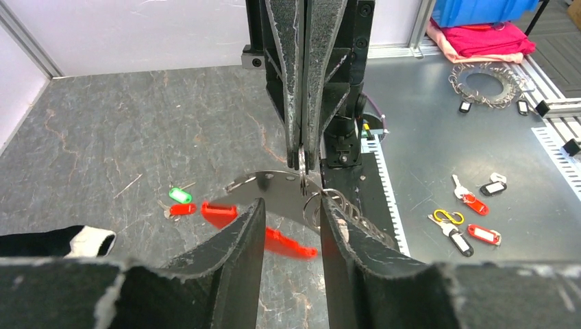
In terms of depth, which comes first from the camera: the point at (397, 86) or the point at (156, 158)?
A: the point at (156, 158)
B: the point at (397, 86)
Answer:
A
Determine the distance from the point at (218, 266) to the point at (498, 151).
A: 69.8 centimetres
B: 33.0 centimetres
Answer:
A
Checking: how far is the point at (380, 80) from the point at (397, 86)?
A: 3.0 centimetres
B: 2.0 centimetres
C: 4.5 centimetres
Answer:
C
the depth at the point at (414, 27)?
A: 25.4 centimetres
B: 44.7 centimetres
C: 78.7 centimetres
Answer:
C
